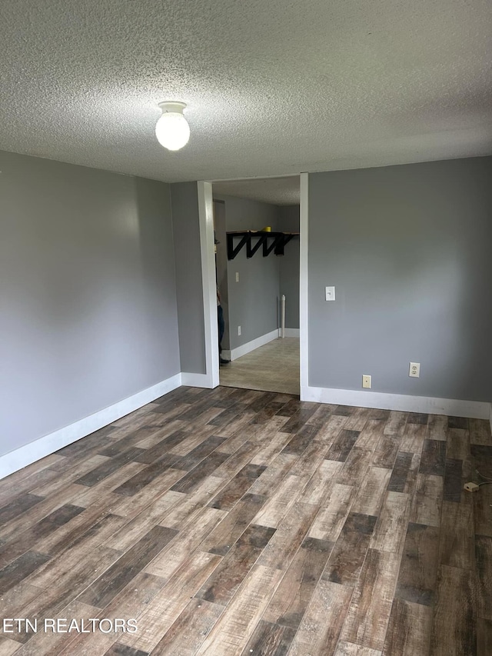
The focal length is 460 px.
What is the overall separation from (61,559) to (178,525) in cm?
58

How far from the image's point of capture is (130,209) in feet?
13.3

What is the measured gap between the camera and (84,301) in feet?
11.7

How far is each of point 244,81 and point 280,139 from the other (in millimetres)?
1039

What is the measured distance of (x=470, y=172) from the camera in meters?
3.55

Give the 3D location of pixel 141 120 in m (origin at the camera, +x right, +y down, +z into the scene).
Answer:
(-0.52, -1.04, 2.30)

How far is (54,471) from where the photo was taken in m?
3.09

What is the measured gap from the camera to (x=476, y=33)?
1440 millimetres

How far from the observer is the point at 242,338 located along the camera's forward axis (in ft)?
20.9

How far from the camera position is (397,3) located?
1251 millimetres

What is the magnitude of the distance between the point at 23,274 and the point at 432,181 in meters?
3.14

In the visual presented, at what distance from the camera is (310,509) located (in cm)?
256

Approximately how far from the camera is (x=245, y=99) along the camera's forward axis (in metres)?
2.04

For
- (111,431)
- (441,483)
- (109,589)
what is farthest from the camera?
(111,431)

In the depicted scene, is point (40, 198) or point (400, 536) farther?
point (40, 198)

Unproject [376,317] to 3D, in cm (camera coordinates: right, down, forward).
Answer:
(114, -9, 401)

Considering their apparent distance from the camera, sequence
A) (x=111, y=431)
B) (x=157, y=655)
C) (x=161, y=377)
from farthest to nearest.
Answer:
(x=161, y=377), (x=111, y=431), (x=157, y=655)

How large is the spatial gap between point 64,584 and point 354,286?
3073 mm

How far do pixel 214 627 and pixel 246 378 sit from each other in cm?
346

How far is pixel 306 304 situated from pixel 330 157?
4.41 feet

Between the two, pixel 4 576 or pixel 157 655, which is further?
pixel 4 576

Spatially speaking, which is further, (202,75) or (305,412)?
(305,412)

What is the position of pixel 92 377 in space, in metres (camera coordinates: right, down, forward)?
(-1.23, 0.40, 3.70)
